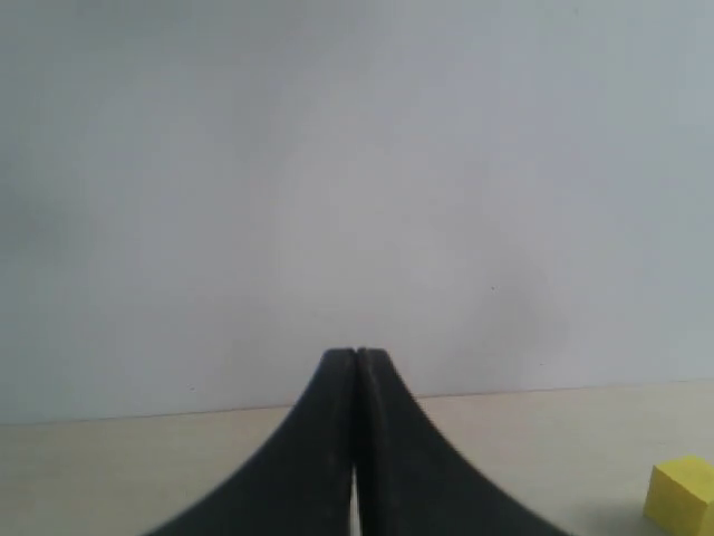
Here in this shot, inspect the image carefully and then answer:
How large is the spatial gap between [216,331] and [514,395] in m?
0.444

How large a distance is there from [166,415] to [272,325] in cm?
17.9

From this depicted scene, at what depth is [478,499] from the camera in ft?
0.217

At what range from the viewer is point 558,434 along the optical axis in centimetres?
72.8

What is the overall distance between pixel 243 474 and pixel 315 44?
60.1cm

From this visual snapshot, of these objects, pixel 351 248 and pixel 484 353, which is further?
pixel 484 353

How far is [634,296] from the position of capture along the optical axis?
2.695 feet

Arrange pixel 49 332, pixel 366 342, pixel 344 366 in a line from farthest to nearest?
pixel 366 342
pixel 49 332
pixel 344 366

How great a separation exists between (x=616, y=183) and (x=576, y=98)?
138 mm

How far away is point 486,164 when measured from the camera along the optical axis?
0.706 metres

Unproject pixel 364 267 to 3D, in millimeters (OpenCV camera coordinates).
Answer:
(12, 31, 715)

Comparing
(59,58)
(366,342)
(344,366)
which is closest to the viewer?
(344,366)

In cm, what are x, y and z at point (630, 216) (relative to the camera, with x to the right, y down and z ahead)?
(38.7, -3.8, 77.7)

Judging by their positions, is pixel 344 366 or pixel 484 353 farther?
pixel 484 353

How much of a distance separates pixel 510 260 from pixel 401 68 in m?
0.302

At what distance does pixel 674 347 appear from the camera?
34.09 inches

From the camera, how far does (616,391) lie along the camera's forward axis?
850 millimetres

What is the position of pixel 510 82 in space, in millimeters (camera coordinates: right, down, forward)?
(190, -197, 676)

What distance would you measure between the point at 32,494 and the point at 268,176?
1.357 feet

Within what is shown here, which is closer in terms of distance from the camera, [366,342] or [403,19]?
[403,19]

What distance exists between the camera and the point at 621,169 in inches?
29.48

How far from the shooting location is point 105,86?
1.935 ft

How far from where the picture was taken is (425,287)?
29.29 inches
